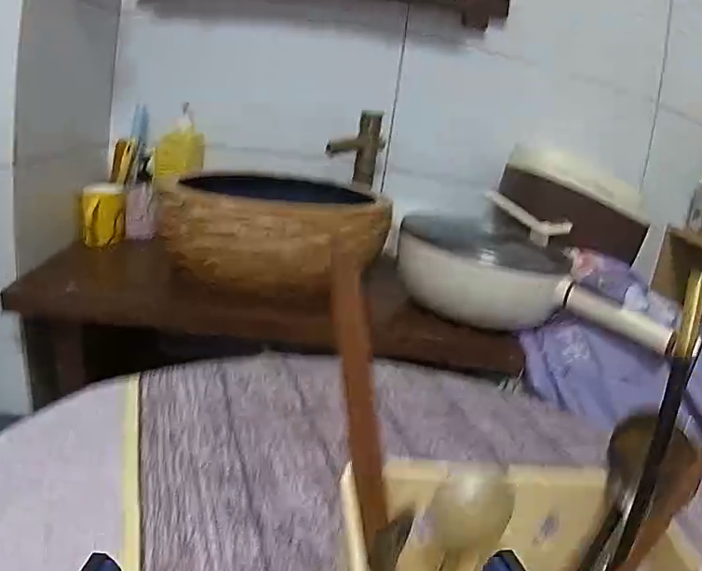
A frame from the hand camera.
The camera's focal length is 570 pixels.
What is the depth value of the surface at 677,260? Use m. Answer in a sentence. Answer: The surface at 677,260 is at a depth of 1.239 metres.
how far between the surface at 677,260 and the surface at 147,292
Use m. Answer in a sentence. Answer: The distance of the surface at 677,260 from the surface at 147,292 is about 1.175 metres.
Judging by depth only, is the surface at 147,292 nearer to the viewer than the surface at 701,140? Write 1 for yes and 0 for no. Answer: 1
Which has the larger depth value, the surface at 82,71 or the surface at 639,453? Answer in a sentence. Answer: When the surface at 82,71 and the surface at 639,453 are compared by camera distance, the farther is the surface at 82,71.
Depth of the surface at 606,119 from the viewer? Use m. Answer in a sentence. Answer: Measured from the camera, the surface at 606,119 is 1.168 metres away.
Is the surface at 325,487 less than 0.19 metres from the camera? Write 1 for yes and 0 for no. Answer: 0
How far apart, point to point, are the surface at 701,140 and the surface at 325,487? Use m. Answer in a sentence. Answer: From the surface at 701,140 to the surface at 325,487 it is 1.267 metres.
